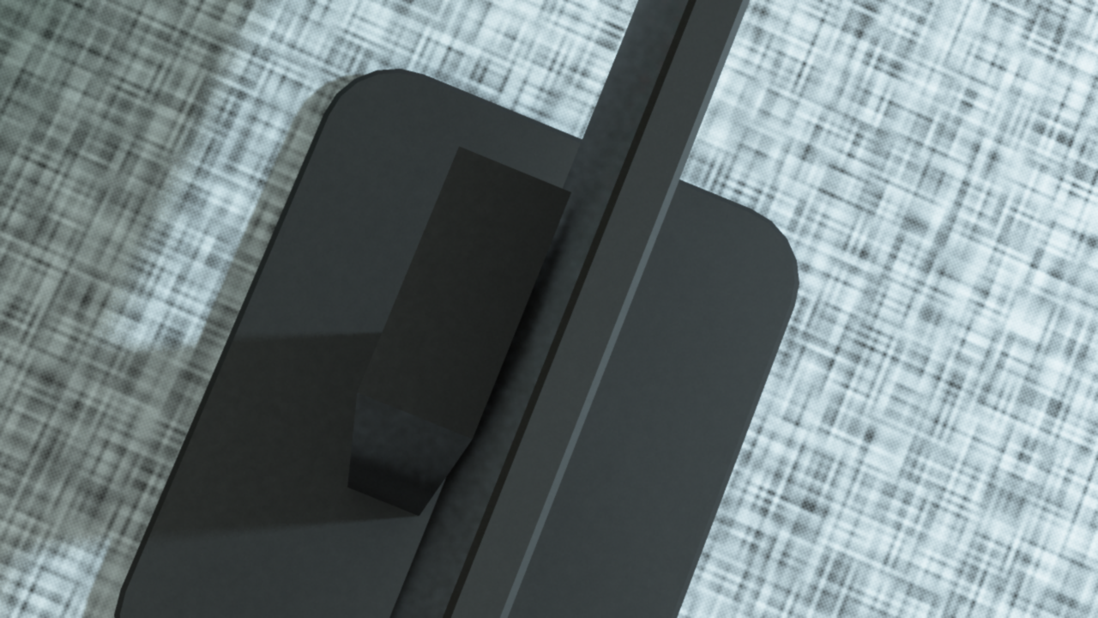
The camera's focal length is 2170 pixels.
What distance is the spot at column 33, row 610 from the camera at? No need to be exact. 70 centimetres
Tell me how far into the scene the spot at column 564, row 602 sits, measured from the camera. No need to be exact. 70 centimetres
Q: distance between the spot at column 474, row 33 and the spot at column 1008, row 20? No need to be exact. 19 centimetres
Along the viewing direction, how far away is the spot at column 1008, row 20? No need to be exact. 76 centimetres
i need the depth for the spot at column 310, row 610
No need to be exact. 70 centimetres
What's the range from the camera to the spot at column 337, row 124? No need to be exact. 72 centimetres
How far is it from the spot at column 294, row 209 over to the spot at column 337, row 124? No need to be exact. 3 centimetres
